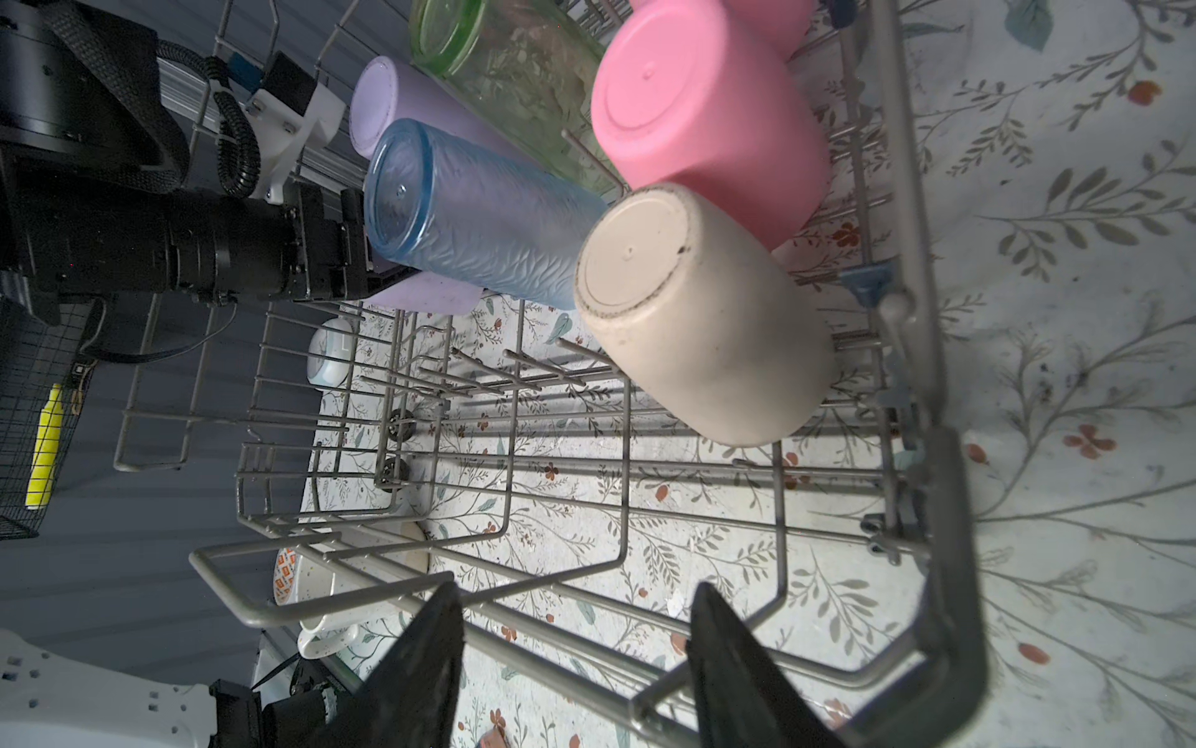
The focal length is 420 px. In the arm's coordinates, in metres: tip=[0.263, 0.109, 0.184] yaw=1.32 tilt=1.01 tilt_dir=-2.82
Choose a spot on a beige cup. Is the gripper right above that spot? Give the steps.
Beige cup: at (691, 307)
Going straight down, the gripper lands at: (786, 552)
Gap right in the picture ≈ 0.022 m (measured parallel to the ground, though from here the point appears left of the landing spot)
Gap up in the picture ≈ 0.073 m
Picture right, in the arm's axes = (cos(yaw), sin(yaw)) = (cos(1.32), sin(1.32)) = (0.248, 0.969)
Picture up, in the arm's axes = (-sin(yaw), cos(yaw)) = (-0.969, 0.248)
Move = gap right · picture right + gap up · picture up = 0.022 · (0.248, 0.969) + 0.073 · (-0.969, 0.248) = (-0.065, 0.039) m
Goal = tip + move = (0.263, 0.109) + (-0.065, 0.039) = (0.198, 0.148) m
Length of the move = √((-0.065)² + 0.039²) = 0.076 m
Lined up (within 0.02 m)? 0.076 ≥ 0.02, so no
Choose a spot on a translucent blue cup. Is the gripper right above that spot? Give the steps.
Translucent blue cup: at (471, 216)
Going straight down, the gripper lands at: (786, 552)
Gap right in the picture ≈ -0.086 m
Gap up in the picture ≈ 0.151 m
Picture right, in the arm's axes = (cos(yaw), sin(yaw)) = (cos(1.32), sin(1.32)) = (0.248, 0.969)
Picture up, in the arm's axes = (-sin(yaw), cos(yaw)) = (-0.969, 0.248)
Move = gap right · picture right + gap up · picture up = -0.086 · (0.248, 0.969) + 0.151 · (-0.969, 0.248) = (-0.168, -0.046) m
Goal = tip + move = (0.263, 0.109) + (-0.168, -0.046) = (0.095, 0.063) m
Length of the move = √((-0.168)² + (-0.046)²) = 0.174 m
Lined up (within 0.02 m)? 0.174 ≥ 0.02, so no
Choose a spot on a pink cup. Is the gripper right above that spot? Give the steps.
Pink cup: at (704, 118)
Going straight down, the gripper lands at: (786, 552)
Gap right in the picture ≈ 0.032 m (measured parallel to the ground, though from here the point appears left of the landing spot)
Gap up in the picture ≈ 0.135 m
Picture right, in the arm's axes = (cos(yaw), sin(yaw)) = (cos(1.32), sin(1.32)) = (0.248, 0.969)
Picture up, in the arm's axes = (-sin(yaw), cos(yaw)) = (-0.969, 0.248)
Move = gap right · picture right + gap up · picture up = 0.032 · (0.248, 0.969) + 0.135 · (-0.969, 0.248) = (-0.123, 0.064) m
Goal = tip + move = (0.263, 0.109) + (-0.123, 0.064) = (0.140, 0.173) m
Length of the move = √((-0.123)² + 0.064²) = 0.139 m
Lined up (within 0.02 m)? 0.139 ≥ 0.02, so no
